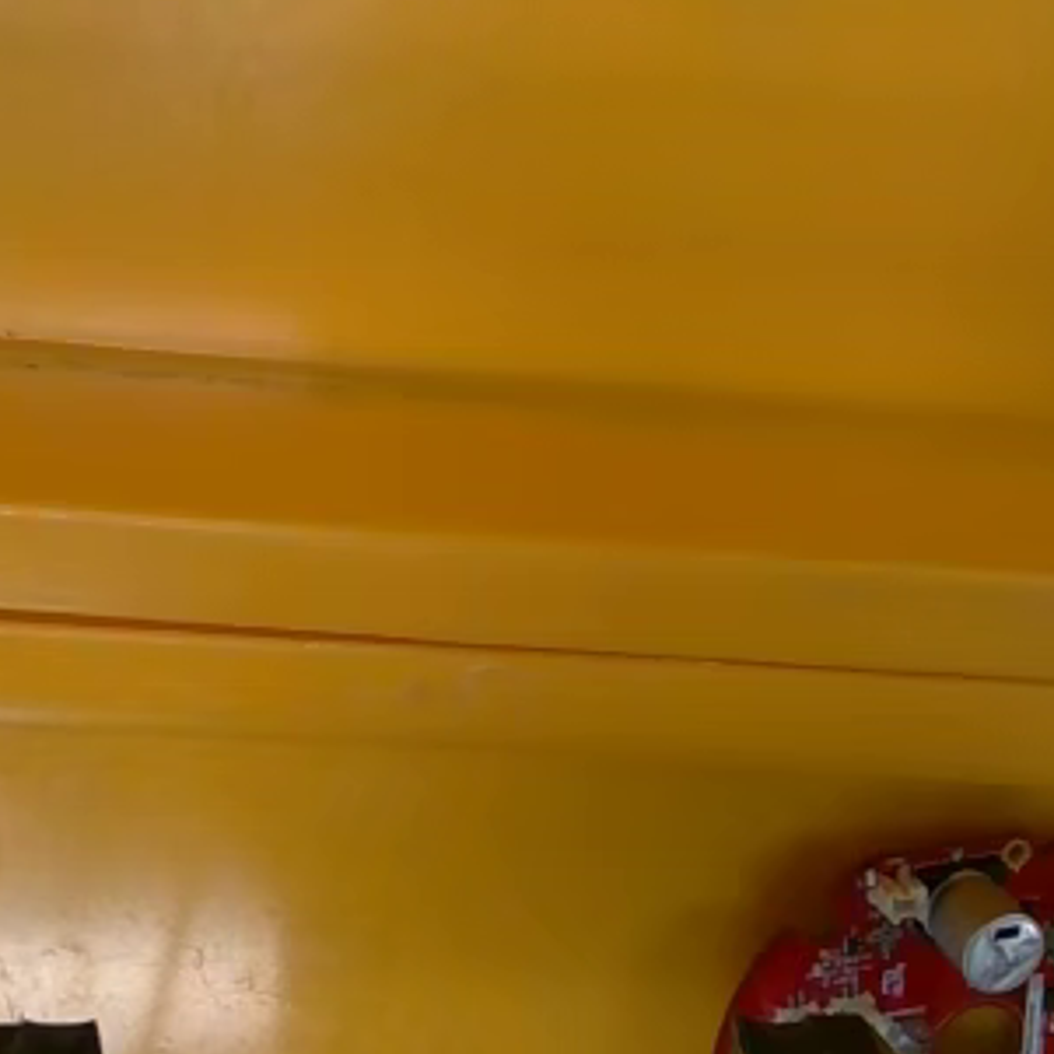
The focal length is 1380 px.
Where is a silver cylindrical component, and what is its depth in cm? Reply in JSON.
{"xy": [985, 933], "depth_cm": 23.8}
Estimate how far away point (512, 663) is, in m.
0.181
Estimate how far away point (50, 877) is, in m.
0.259
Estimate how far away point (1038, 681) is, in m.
0.182
